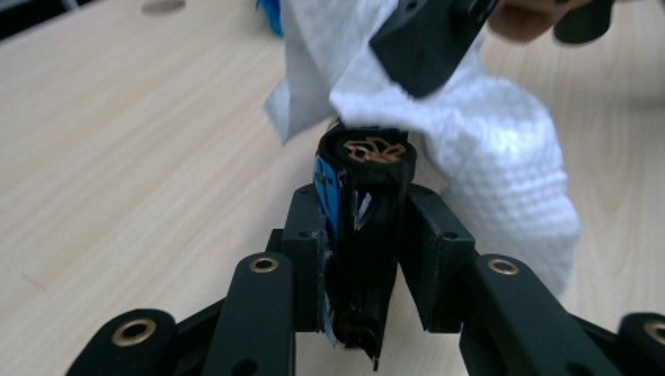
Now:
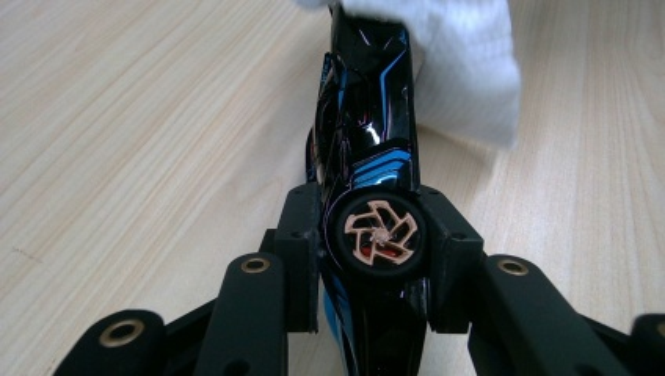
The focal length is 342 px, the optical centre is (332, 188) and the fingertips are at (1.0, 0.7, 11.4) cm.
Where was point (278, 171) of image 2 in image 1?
[269, 223]
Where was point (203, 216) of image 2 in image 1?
[197, 260]
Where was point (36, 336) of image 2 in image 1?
[31, 358]
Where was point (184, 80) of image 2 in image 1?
[196, 137]
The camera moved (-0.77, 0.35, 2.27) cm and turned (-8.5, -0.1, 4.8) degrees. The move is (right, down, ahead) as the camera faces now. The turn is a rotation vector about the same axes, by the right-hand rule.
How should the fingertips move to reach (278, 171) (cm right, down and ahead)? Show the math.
Same point in image 1: (269, 223)
Lens distortion: small
Without the rotation = (269, 223) rotated by (8.5, 0.1, -4.8) degrees = (271, 177)
Disparity in x = 271 - 278 = -7 px, too small to triangulate
Depth ~ 17.0 cm
Right of the camera = (x - centre x) * depth / focal length = (278 - 332) * 17.0 / 342 = -2.7 cm
Down from the camera = (y - centre y) * depth / focal length = (171 - 188) * 17.0 / 342 = -0.8 cm
Offset = (right, down, depth) - fingertips = (-2.7, -0.8, 17.0) - (1.0, 0.7, 11.4) = (-3.7, -1.5, 5.6) cm
Between the fingers? no
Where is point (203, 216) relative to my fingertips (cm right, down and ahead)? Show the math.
Same point in image 1: (197, 260)
Lens distortion: small
Without the rotation = (197, 260) rotated by (8.5, 0.1, -4.8) degrees = (205, 219)
Disparity in y = 219 - 216 = 3 px, too small to triangulate
Depth ~ 16.0 cm
Right of the camera = (x - centre x) * depth / focal length = (203 - 332) * 16.0 / 342 = -6.0 cm
Down from the camera = (y - centre y) * depth / focal length = (216 - 188) * 16.0 / 342 = 1.3 cm
Offset = (right, down, depth) - fingertips = (-6.0, 1.3, 16.0) - (1.0, 0.7, 11.4) = (-7.0, 0.6, 4.6) cm
Between the fingers? no
